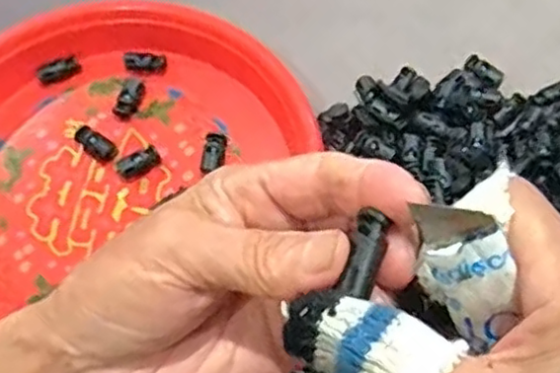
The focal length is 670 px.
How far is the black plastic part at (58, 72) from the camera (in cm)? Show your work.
Edges: (37, 78), (79, 62)
Actual size ≈ 3.0 cm
Apparent size = √((79 − 37)² + (78 − 62)²) = 45 px
Distance from the camera = focal length × actual size ÷ apparent size = 670 × 3.0 ÷ 45 = 44.7 cm
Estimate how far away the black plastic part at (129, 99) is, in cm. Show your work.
Edges: (139, 79), (120, 119)
Actual size ≈ 2.9 cm
Apparent size = √((139 − 120)² + (119 − 79)²) = 44 px
Distance from the camera = focal length × actual size ÷ apparent size = 670 × 2.9 ÷ 44 = 44.2 cm
